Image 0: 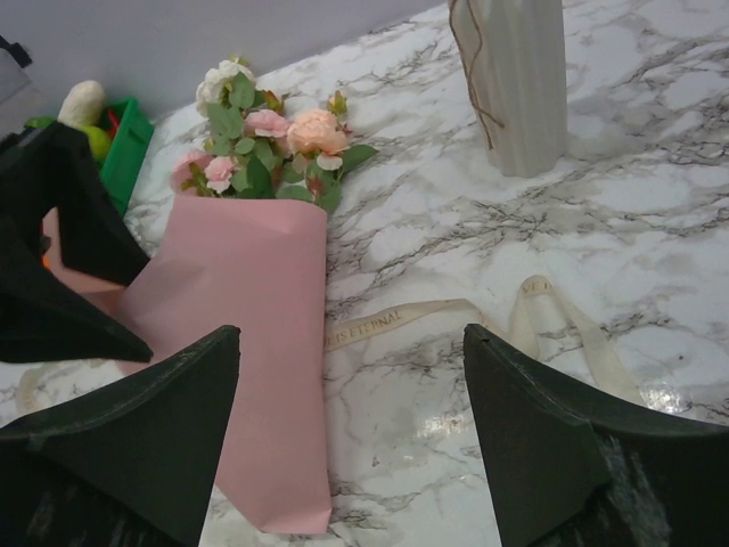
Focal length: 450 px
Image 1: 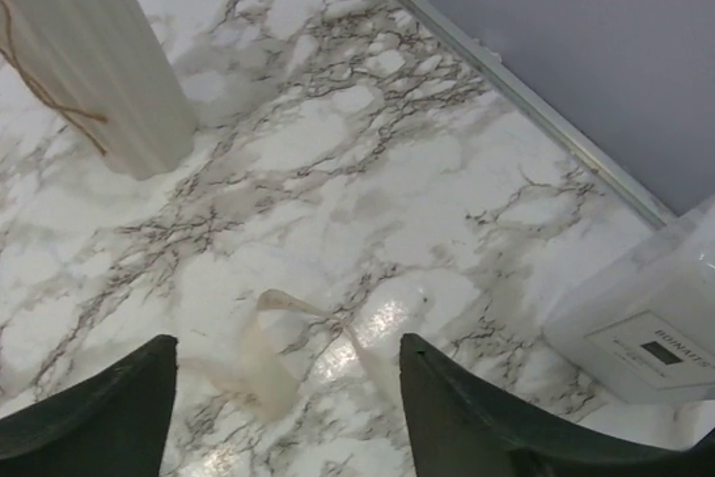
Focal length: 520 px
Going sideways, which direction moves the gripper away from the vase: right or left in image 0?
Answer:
Left
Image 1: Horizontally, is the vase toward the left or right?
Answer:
Left
